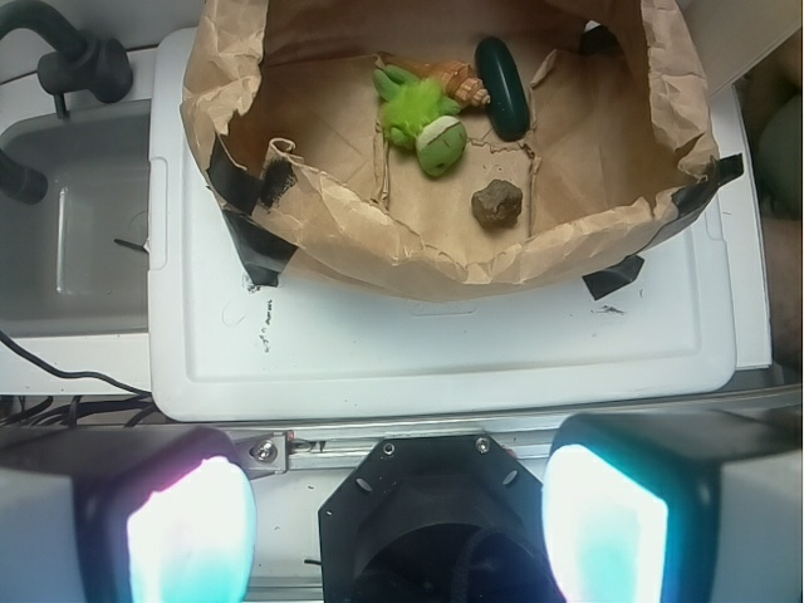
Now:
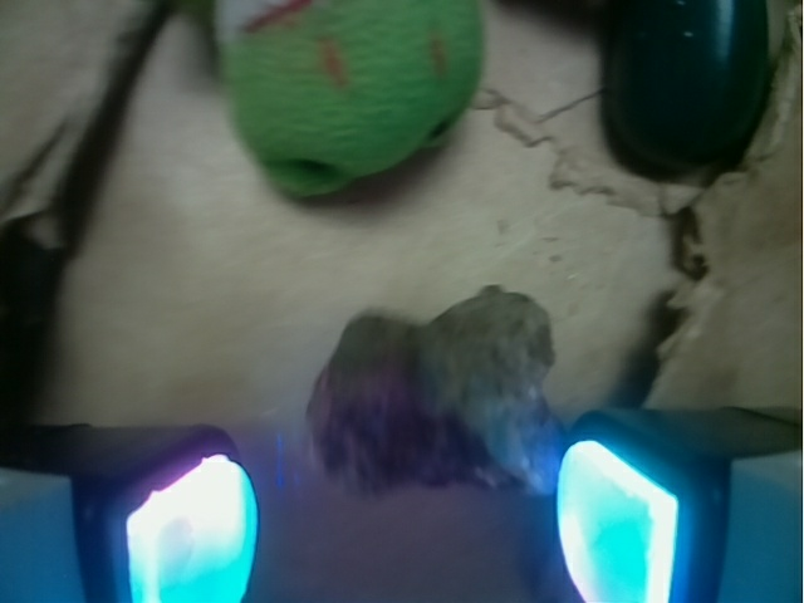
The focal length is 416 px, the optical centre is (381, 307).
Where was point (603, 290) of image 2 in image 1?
[515, 171]
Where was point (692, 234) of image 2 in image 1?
[528, 148]
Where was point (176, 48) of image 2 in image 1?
[393, 155]
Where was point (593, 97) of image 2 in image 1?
[491, 129]
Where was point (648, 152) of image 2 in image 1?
[508, 136]
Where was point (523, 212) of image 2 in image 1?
[487, 161]
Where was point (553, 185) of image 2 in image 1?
[491, 152]
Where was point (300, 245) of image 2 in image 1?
[438, 189]
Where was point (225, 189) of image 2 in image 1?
[416, 182]
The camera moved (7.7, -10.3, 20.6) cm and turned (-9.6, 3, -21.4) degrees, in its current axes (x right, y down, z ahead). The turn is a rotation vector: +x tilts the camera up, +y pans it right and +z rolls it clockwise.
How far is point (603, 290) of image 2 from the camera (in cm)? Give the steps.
Same point in image 1: (515, 171)
Lens distortion: small
Without the rotation = (515, 171) rotated by (9.6, -3, 21.4) degrees = (554, 153)
Shift in y = 153 - 290 = -137 px
Pixels from centre = 153 - 307 = -154 px
Depth = (focal length * move down - pixels from centre * move ahead) / shift = (416 * (-10.3) - (-154) * 20.6) / (-137) = (-4284.8 - (-3172.4)) / (-137) = -1112.4 / (-137) = 8.1 cm
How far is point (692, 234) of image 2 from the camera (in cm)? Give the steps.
Same point in image 1: (528, 148)
Lens distortion: too large to triangulate
Depth by eye ~ 7.0 cm
